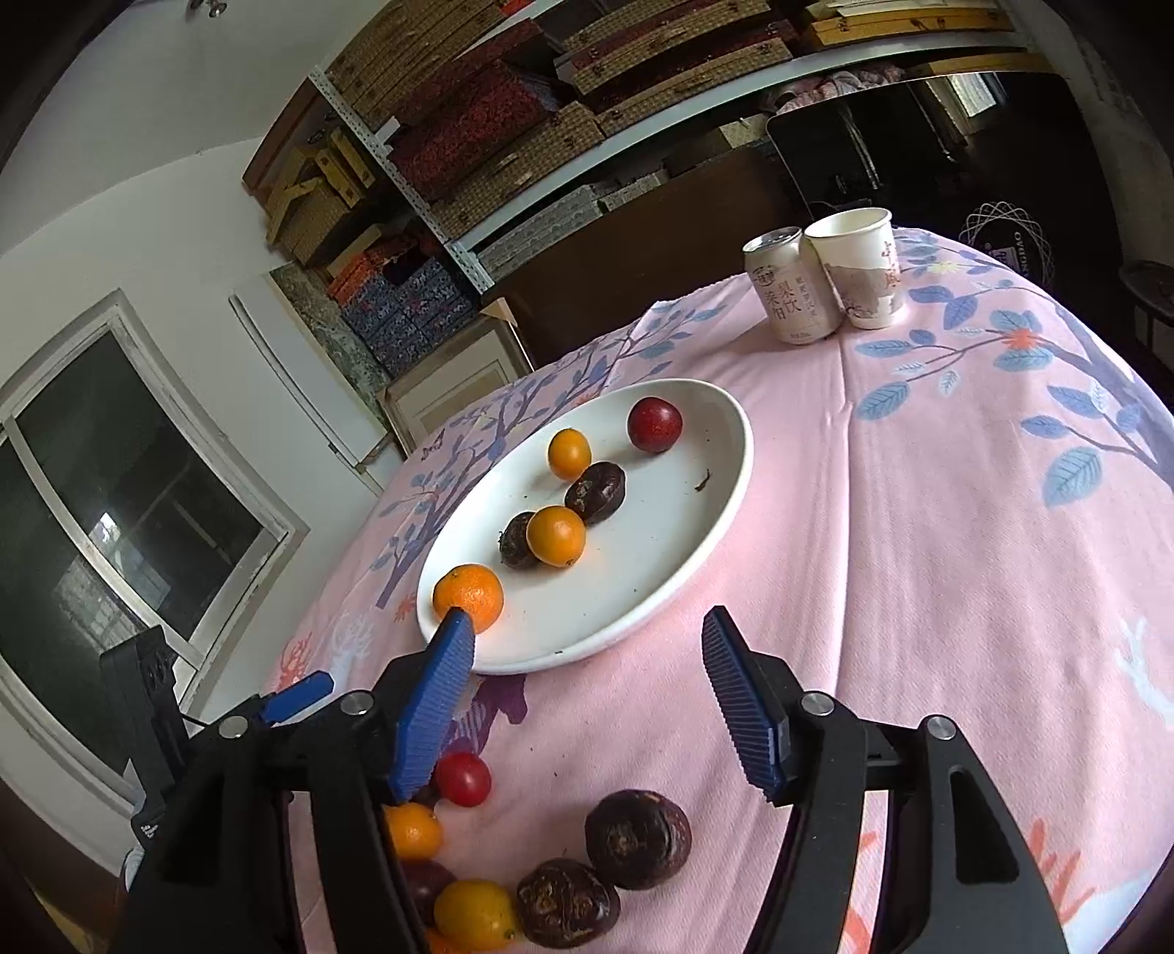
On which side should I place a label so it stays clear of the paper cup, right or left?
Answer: Left.
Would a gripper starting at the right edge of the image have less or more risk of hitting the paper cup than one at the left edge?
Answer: More.
